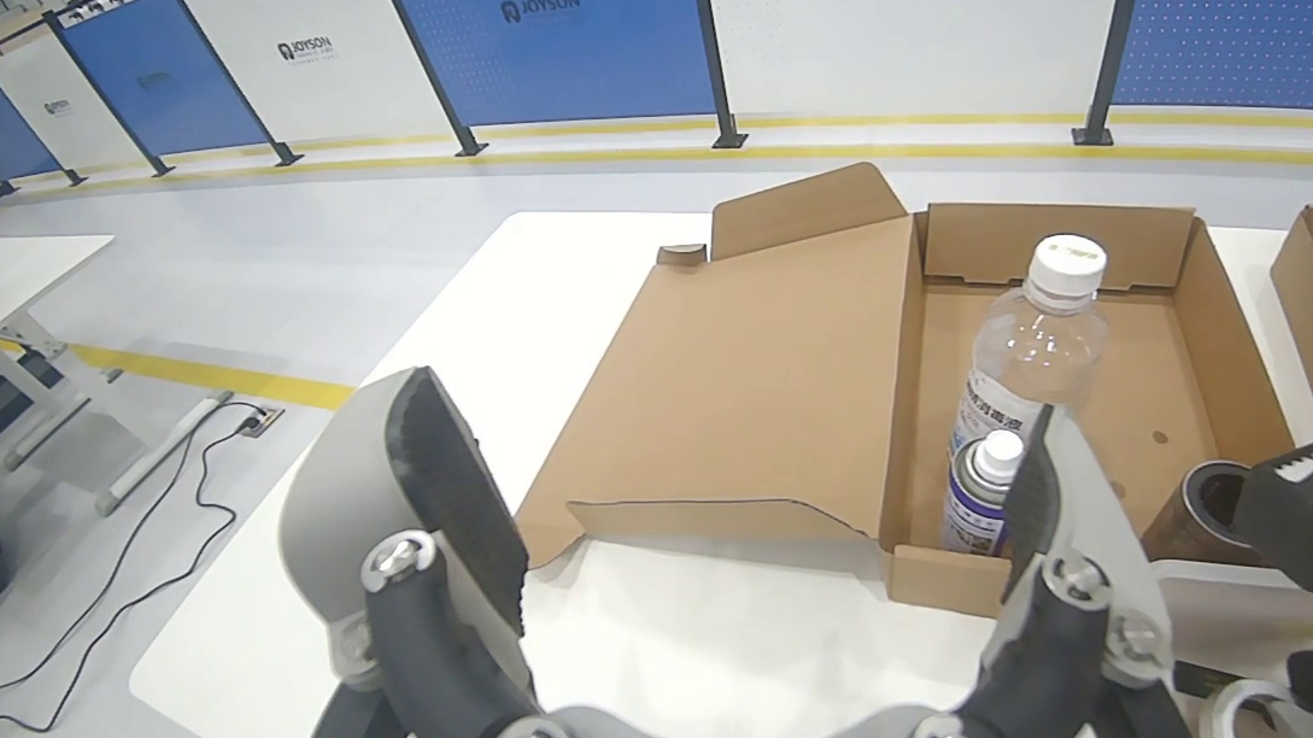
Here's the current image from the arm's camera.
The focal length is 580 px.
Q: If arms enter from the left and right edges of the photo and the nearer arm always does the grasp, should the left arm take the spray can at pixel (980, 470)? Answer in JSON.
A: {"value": "no"}
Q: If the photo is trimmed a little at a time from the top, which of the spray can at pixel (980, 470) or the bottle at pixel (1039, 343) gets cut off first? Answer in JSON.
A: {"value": "the bottle"}
